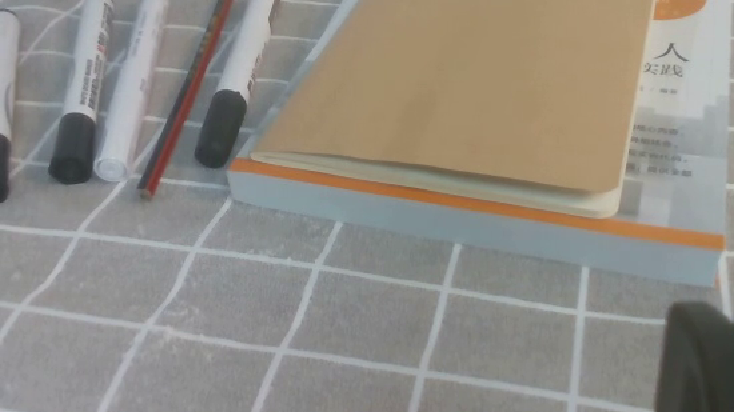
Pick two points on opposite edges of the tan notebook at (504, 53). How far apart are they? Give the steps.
True size ≈ 13.5 cm
Edge pixels: (342, 27), (638, 75)
Size in the image = sqrt((638 - 342)^2 + (75 - 27)^2) = 300 px
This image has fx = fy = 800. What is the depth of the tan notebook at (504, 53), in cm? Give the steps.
Distance from the camera = focal length * true size / size in the image = 800 * 13.5 / 300 = 36.0 cm
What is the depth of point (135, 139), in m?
0.344
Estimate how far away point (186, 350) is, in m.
0.270
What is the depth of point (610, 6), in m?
0.369
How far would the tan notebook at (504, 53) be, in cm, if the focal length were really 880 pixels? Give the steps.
Distance from the camera = focal length * true size / size in the image = 880 * 13.5 / 300 = 39.6 cm
